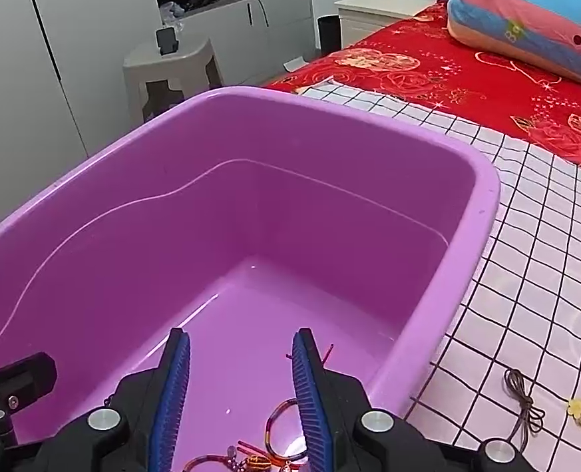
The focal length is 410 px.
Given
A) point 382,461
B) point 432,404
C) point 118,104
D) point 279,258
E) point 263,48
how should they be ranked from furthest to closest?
1. point 263,48
2. point 118,104
3. point 279,258
4. point 432,404
5. point 382,461

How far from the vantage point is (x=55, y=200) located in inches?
9.83

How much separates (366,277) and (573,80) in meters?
0.96

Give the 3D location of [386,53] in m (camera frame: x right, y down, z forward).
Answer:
(0.253, -0.460, 0.949)

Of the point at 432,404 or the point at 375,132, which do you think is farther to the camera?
the point at 432,404

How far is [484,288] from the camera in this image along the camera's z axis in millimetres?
393

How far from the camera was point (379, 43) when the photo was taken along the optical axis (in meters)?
1.02

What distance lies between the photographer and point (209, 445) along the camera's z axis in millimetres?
293

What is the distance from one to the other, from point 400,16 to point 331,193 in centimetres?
153.8

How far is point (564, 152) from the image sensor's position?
0.59 m

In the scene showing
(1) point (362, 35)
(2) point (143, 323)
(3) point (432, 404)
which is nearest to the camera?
(3) point (432, 404)

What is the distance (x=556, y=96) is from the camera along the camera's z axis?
780mm

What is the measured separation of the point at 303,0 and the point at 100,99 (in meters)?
1.33

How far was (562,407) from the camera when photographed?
0.953 ft

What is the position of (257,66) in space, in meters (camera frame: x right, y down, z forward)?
(-0.160, -0.911, 2.060)

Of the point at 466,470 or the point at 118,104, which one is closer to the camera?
the point at 466,470

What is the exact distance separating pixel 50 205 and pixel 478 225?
10.44 inches

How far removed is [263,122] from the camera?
32.9 cm

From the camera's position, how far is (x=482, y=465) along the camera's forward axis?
0.07m

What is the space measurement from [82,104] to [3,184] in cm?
44.1

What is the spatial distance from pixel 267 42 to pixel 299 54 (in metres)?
0.31

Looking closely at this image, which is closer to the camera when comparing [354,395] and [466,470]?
[466,470]

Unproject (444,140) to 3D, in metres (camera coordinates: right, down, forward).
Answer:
(0.100, -0.061, 0.247)
